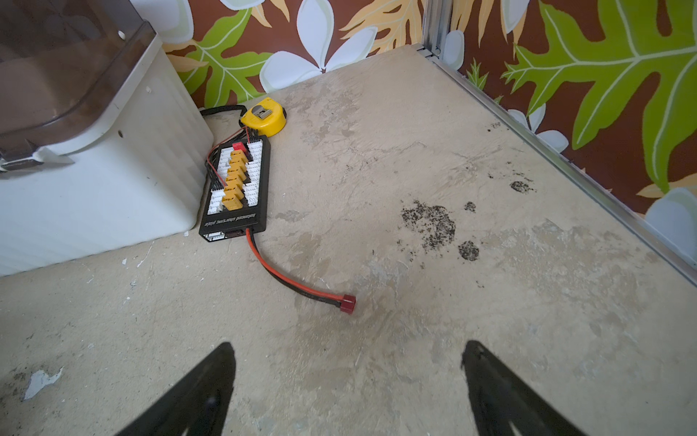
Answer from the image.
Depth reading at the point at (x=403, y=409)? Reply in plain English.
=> The point at (x=403, y=409) has a depth from the camera of 0.177 m.
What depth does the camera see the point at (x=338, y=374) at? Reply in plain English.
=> The distance from the camera to the point at (x=338, y=374) comes out to 0.193 m.
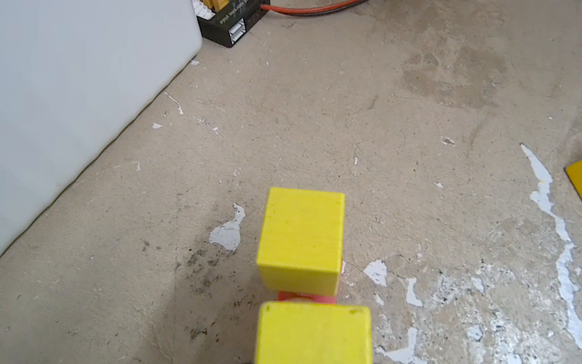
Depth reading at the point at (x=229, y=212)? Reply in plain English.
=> The point at (x=229, y=212) has a depth from the camera of 0.232 m.
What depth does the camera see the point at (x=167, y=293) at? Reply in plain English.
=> The distance from the camera to the point at (x=167, y=293) comes out to 0.207 m.
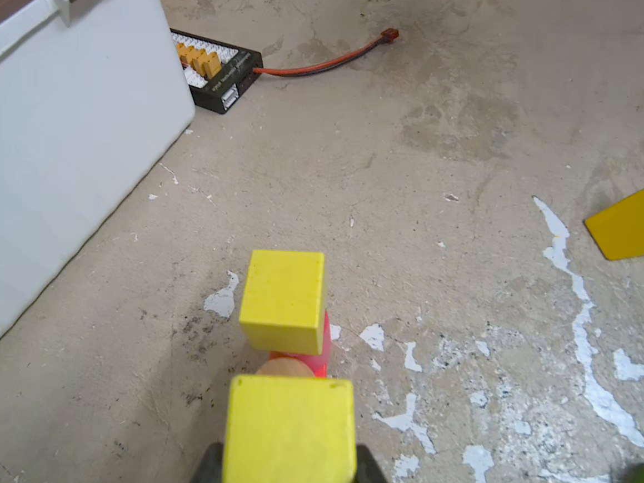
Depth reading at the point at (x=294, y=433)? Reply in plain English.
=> The point at (x=294, y=433) has a depth from the camera of 0.083 m.
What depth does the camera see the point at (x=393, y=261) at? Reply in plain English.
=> The distance from the camera to the point at (x=393, y=261) comes out to 0.248 m.
